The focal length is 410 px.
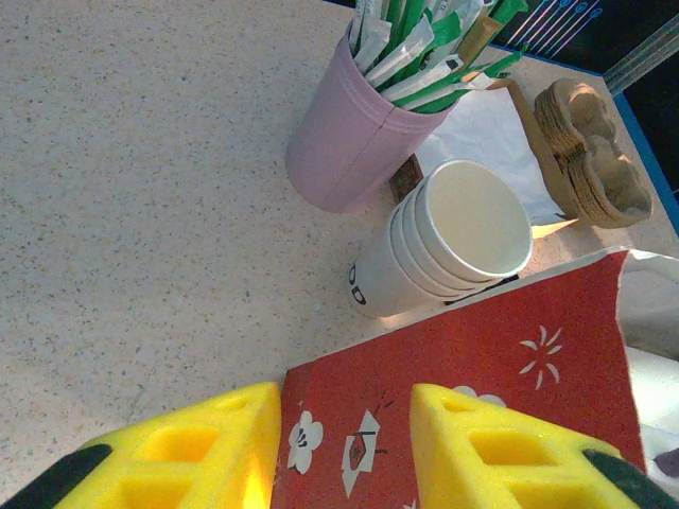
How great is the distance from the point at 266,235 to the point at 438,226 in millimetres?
159

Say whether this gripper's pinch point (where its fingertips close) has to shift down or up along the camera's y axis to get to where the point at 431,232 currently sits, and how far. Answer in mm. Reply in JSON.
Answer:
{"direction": "up", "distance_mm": 47}

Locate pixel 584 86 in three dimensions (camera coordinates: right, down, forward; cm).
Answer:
(34.5, -23.6, 57.6)

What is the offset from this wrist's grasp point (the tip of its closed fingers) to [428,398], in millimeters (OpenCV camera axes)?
(16, -6, -13)

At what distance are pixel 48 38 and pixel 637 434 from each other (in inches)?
19.80

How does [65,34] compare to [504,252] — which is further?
[65,34]

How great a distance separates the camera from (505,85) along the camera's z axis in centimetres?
55.5

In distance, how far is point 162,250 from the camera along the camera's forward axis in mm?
345

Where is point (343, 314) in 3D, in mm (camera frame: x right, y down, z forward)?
(4, 57, 387)

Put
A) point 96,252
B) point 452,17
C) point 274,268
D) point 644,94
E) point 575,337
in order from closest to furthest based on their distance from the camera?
point 575,337
point 452,17
point 96,252
point 274,268
point 644,94

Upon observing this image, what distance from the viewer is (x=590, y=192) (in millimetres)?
511

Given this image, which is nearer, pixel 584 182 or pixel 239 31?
pixel 239 31

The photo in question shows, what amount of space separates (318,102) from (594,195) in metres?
0.377

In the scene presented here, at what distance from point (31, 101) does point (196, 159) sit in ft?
0.463

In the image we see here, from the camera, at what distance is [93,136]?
0.359 meters

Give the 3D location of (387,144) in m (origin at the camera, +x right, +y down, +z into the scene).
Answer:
(0.038, -0.086, 0.326)

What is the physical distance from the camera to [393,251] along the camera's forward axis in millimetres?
297

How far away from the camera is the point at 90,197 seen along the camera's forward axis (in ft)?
1.110

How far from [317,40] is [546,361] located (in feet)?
1.647

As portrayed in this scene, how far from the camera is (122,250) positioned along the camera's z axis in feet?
1.090

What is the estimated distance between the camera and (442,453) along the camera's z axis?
0.216 ft

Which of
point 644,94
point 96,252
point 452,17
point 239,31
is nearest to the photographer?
point 452,17

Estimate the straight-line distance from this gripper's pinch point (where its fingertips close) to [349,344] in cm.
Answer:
28.9

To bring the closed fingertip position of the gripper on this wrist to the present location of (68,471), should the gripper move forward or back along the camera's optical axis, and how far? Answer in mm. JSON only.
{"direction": "back", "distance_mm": 36}

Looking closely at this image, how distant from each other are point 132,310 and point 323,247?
176 mm

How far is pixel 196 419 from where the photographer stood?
2.83 inches

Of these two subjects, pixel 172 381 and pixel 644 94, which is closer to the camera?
pixel 172 381
